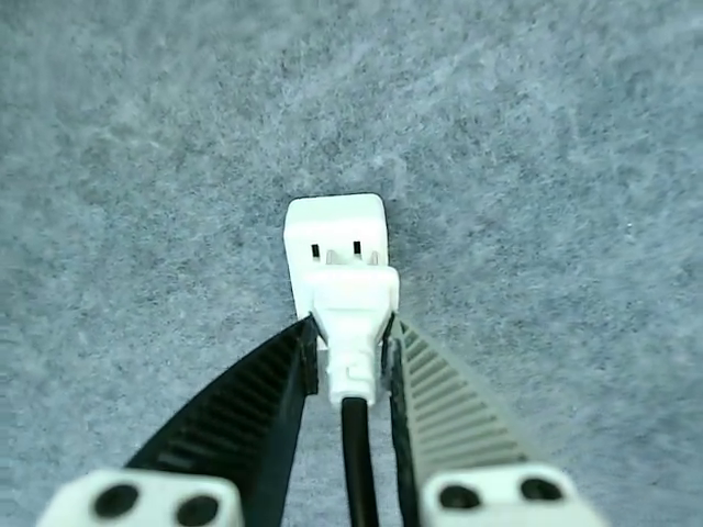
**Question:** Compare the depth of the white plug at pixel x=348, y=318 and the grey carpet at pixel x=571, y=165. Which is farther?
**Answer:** The grey carpet is deeper.

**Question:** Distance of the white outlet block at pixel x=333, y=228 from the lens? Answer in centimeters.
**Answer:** About 13.9 cm.

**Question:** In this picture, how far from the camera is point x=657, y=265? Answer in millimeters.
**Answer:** Maybe 167 mm.

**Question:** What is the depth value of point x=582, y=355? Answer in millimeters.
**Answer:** 185 mm or so.

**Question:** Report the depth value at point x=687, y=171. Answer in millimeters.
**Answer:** Maybe 151 mm.

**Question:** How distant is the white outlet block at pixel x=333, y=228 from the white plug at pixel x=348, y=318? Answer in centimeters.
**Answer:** About 2.7 cm, straight-line.

